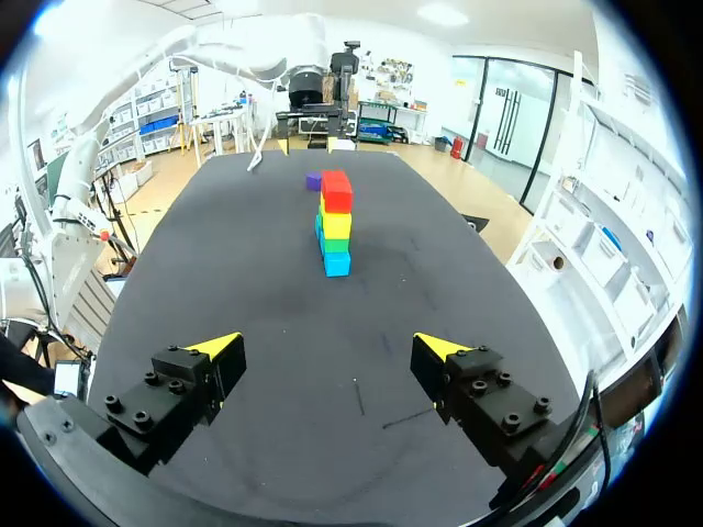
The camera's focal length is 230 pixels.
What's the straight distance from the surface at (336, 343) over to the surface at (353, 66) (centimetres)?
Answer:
258.8 centimetres
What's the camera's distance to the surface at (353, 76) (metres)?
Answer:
3.198 metres
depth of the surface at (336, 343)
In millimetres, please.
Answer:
242 millimetres
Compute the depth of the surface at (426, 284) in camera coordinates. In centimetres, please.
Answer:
31.5 centimetres
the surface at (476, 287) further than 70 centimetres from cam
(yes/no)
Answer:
No
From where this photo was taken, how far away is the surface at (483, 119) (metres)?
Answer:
3.066 metres
